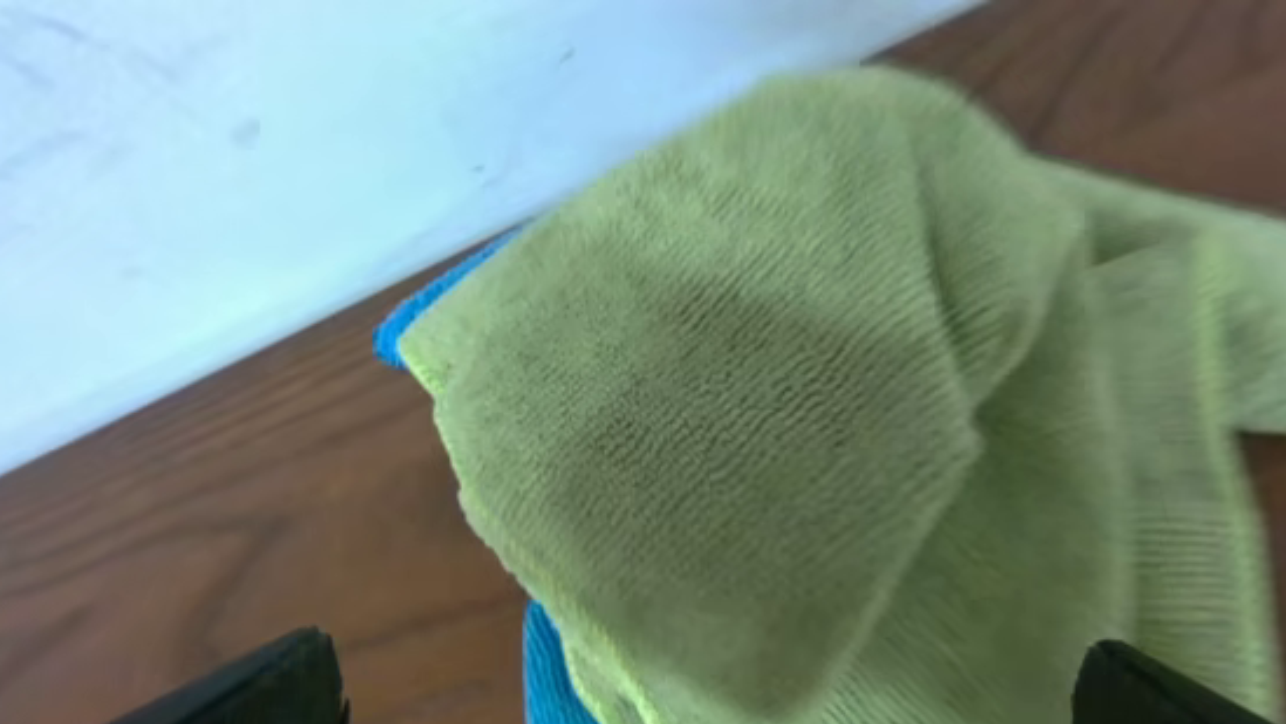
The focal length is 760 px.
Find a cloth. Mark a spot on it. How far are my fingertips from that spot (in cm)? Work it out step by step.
Where the fingertips would meet: pixel (701, 697), depth ≈ 9.5 cm
Cloth: pixel (846, 383), depth ≈ 12.5 cm
Forward = object depth − fingertip depth = 12.5 − 9.5 = 3.0 cm
Right of the fingertips ≈ 2.4 cm
Down from the fingertips ≈ -4.1 cm
Distance = √(forward² + right² + down²) = √(3.0² + 2.4² + (-4.1)²) = 5.6 cm
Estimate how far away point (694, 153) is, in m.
0.145
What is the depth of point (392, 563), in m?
0.215
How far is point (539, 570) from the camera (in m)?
0.149
